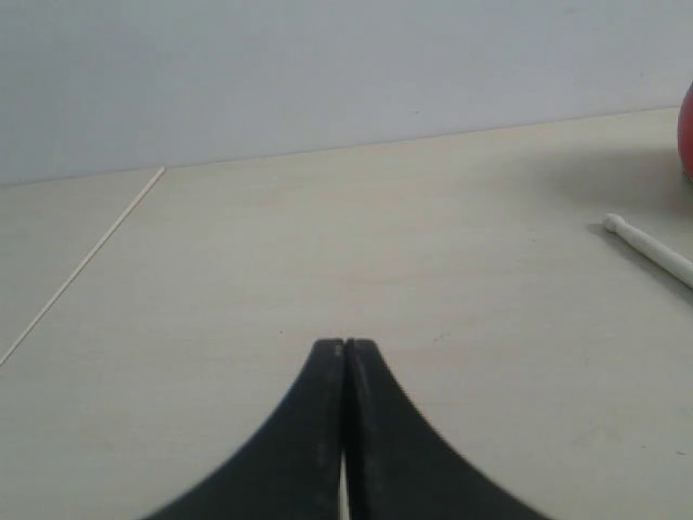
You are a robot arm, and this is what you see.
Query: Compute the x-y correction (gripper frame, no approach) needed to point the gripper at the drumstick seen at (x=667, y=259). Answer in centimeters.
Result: 23.7 cm to the right, 8.4 cm down
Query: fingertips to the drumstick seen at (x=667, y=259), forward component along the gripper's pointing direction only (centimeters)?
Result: 26.6 cm
